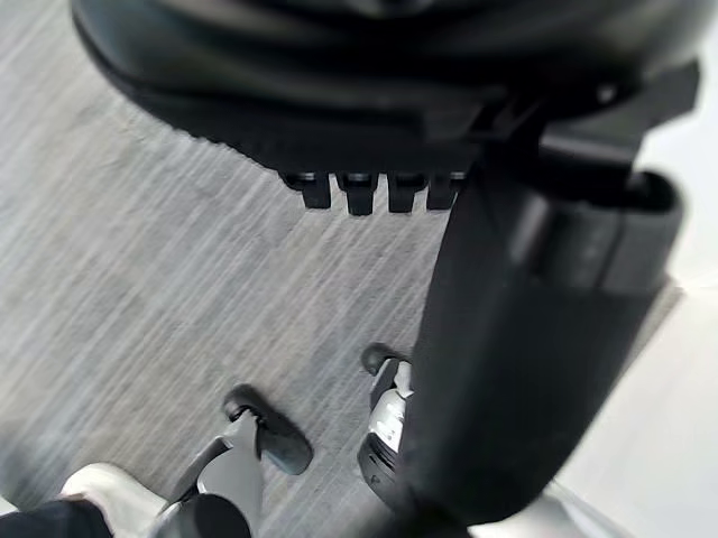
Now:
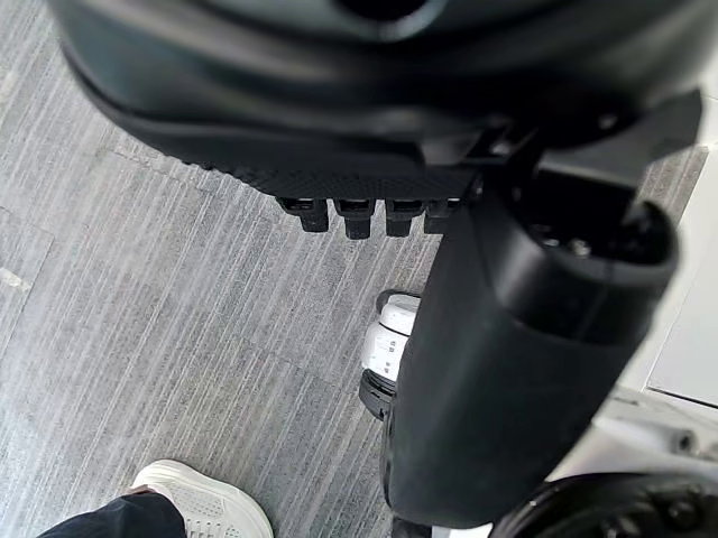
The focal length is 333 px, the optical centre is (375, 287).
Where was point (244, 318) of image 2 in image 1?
[218, 337]
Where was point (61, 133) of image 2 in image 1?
[44, 73]
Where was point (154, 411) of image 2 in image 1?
[99, 411]
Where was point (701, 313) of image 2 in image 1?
[642, 451]
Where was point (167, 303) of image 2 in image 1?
[135, 301]
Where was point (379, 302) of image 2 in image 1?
[365, 357]
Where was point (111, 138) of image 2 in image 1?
[104, 99]
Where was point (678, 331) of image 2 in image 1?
[618, 457]
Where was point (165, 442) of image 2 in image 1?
[106, 445]
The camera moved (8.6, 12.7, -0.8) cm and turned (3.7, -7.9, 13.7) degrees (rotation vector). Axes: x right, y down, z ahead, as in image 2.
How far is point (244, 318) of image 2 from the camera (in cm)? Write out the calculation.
In image 1: (218, 337)
Lens distortion: small
With the camera's turn undone = (218, 337) rotated by (-3.7, 7.9, -13.7) degrees = (287, 385)
Parallax in y = 385 - 318 = 67 px
Pixels from centre = 385 - 287 = 98 px
Depth = (focal length × move down - pixels from centre × move ahead) / parallax = (333 × 12.7 - 98 × (-0.8)) / 67 = (4229.1 - (-78.4)) / 67 = 4307.5 / 67 = 64.3 cm
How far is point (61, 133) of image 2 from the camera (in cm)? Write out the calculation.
In image 1: (44, 73)
Lens distortion: too large to triangulate
Depth ≈ 73.1 cm
